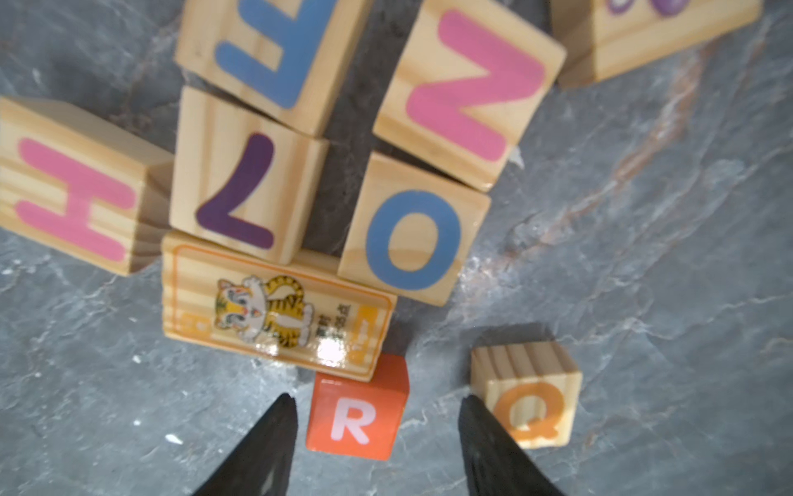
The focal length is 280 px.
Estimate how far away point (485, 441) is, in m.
0.07
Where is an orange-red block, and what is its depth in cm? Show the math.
Pixel: (356, 410)
Endpoints: (313, 397), (403, 410)
Apparent size = √((403 − 313)² + (410 − 397)²) = 91 px
Real size ≈ 2.8 cm
Depth = focal length × real size ÷ apparent size = 280 × 2.8 ÷ 91 = 8.6 cm
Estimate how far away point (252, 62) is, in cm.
5.5
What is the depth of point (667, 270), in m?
0.09
